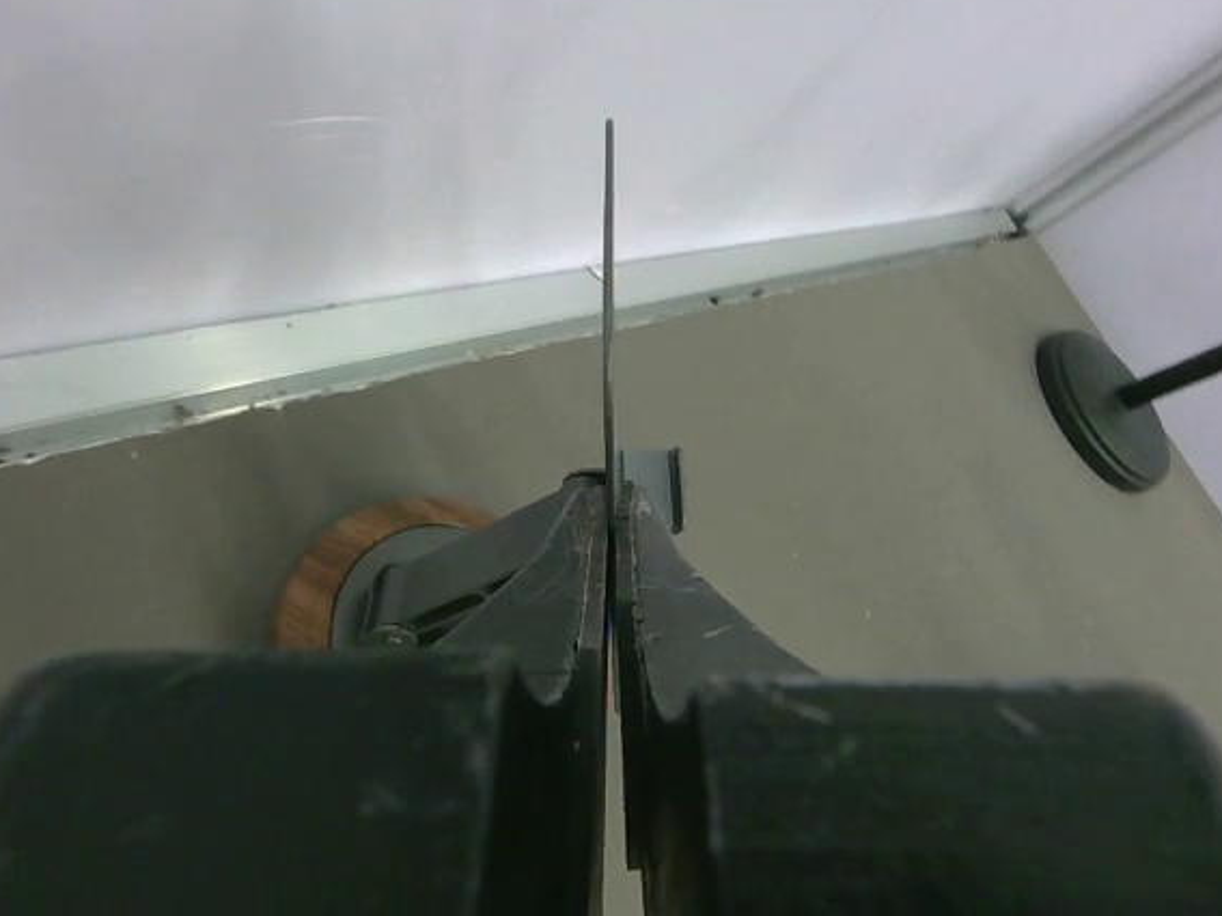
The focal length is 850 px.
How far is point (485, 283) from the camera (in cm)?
31.0
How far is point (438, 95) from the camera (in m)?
0.206
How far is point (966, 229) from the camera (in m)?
0.590
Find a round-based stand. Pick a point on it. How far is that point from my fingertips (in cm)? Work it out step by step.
Where the fingertips would meet: pixel (613, 508), depth ≈ 14.9 cm
Round-based stand: pixel (1121, 442), depth ≈ 51.0 cm
Ahead = object depth - fingertip depth = 51.0 - 14.9 = 36.1 cm
Right of the fingertips ≈ 31.3 cm
Down from the fingertips ≈ 0.7 cm
Total distance = √(ahead² + right² + down²) = √(36.1² + 31.3² + 0.7²) = 47.8 cm
